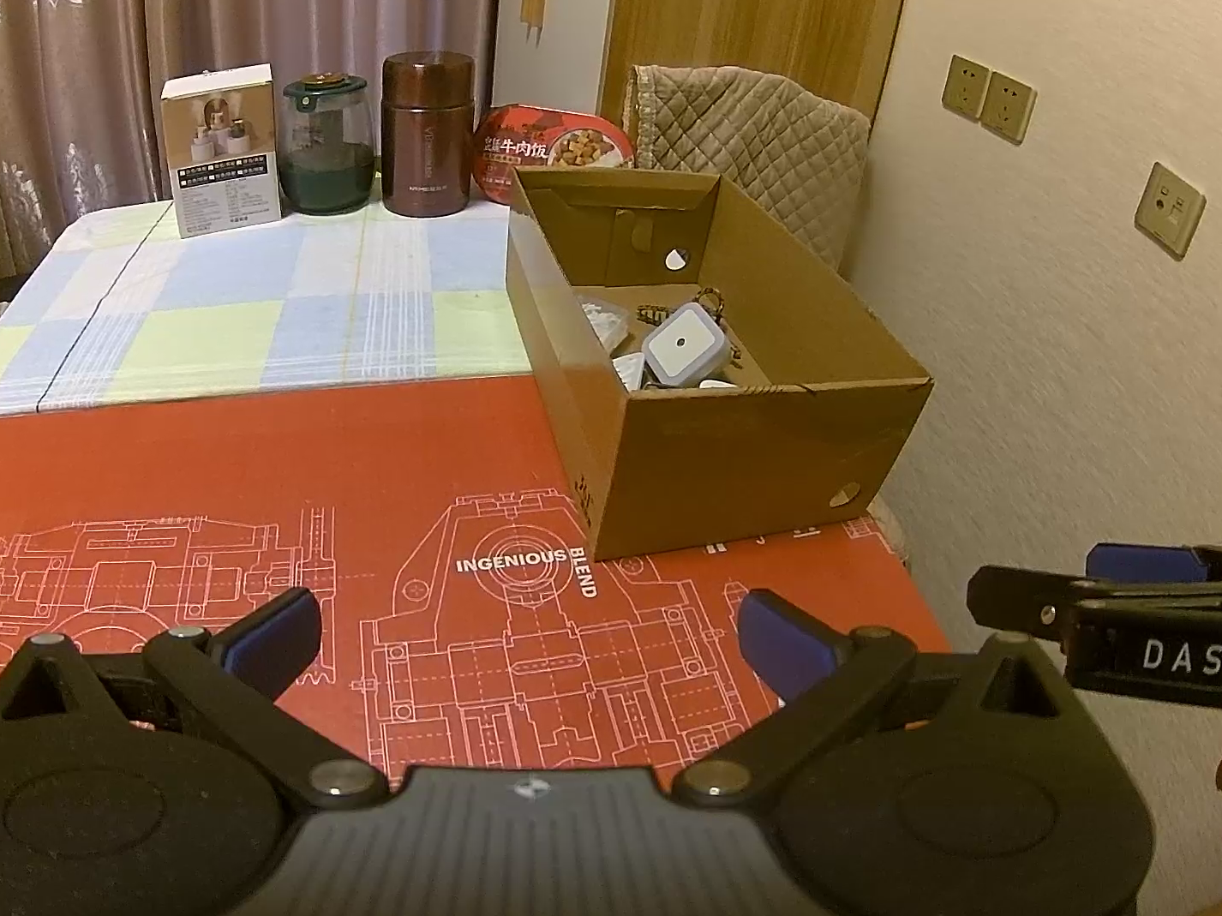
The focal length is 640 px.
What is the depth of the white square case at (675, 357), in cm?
52.0
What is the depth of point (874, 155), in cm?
91.7
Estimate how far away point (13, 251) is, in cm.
138.5
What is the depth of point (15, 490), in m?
0.38
